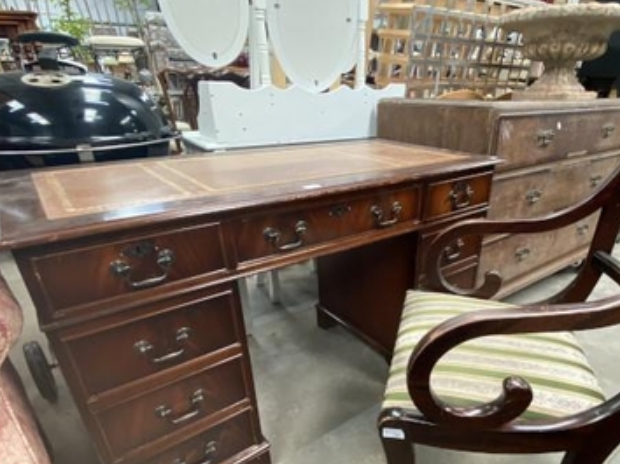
what depth is the armchair arm @ column 536, row 324 at
~777 millimeters
which one is more distant the stone garden urn or the striped fabric cushion
the stone garden urn
